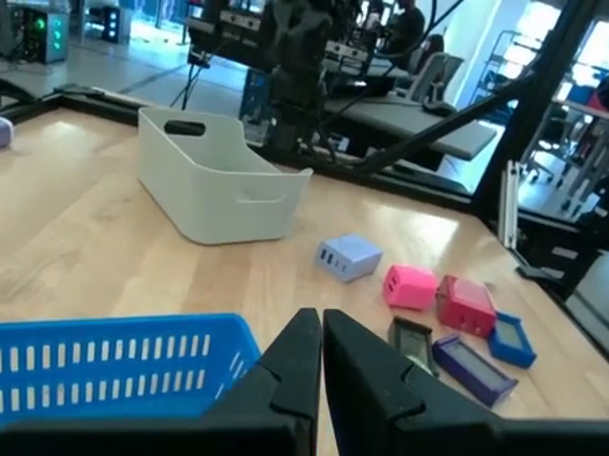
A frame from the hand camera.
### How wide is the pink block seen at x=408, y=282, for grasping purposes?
0.05 m

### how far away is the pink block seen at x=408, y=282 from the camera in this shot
0.42 m

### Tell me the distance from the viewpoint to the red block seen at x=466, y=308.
0.41 m

